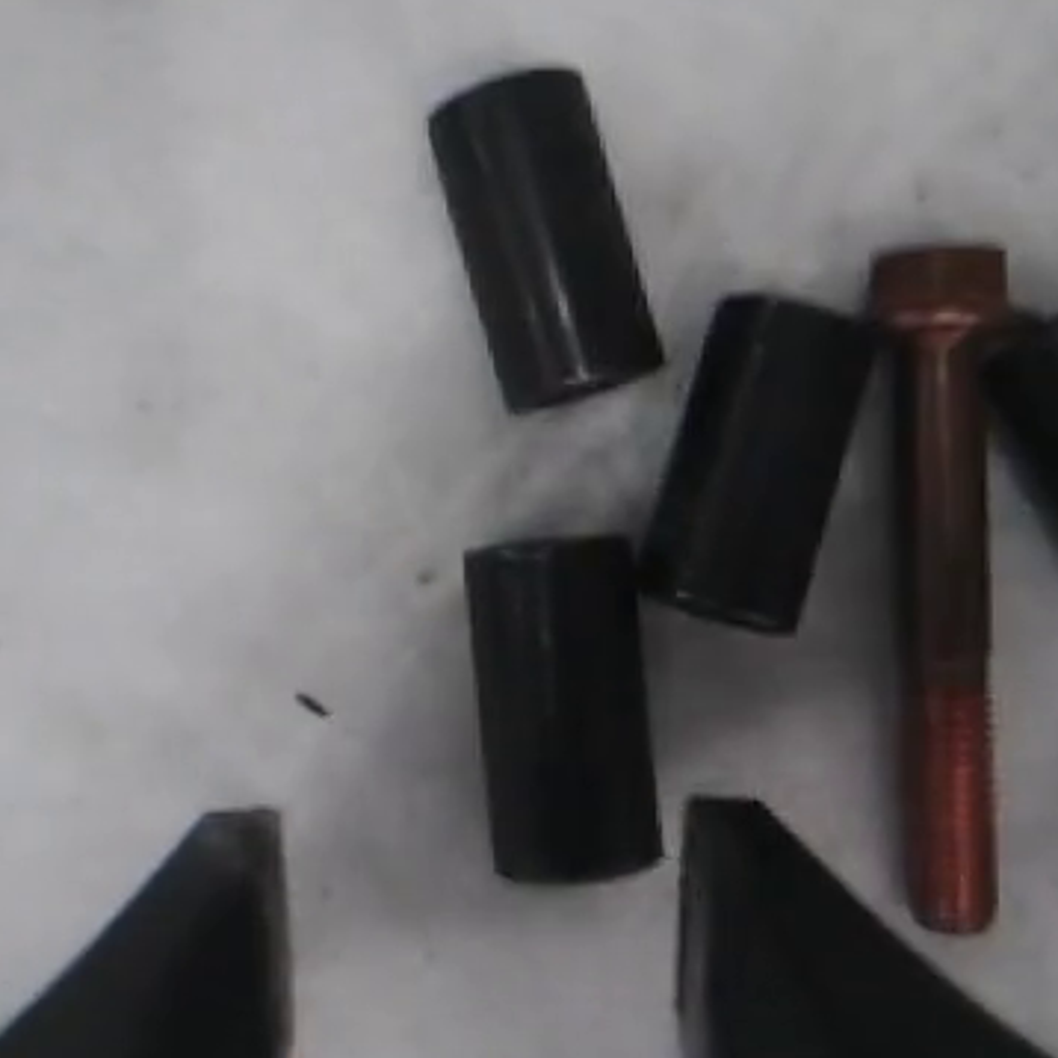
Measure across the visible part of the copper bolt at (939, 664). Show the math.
Actual size ≈ 7.9 cm
Edges: (939, 246), (939, 929)
Size in the image = 929 - 246 = 683 px
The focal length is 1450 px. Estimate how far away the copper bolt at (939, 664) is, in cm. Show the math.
Depth = focal length · actual size / size in the image = 1450 · 7.9 / 683 = 16.8 cm
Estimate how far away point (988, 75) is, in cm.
19.5
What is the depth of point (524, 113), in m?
0.165
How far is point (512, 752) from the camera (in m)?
0.161
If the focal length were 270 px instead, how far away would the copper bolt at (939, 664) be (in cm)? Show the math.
Depth = focal length · actual size / size in the image = 270 · 7.9 / 683 = 3.1 cm
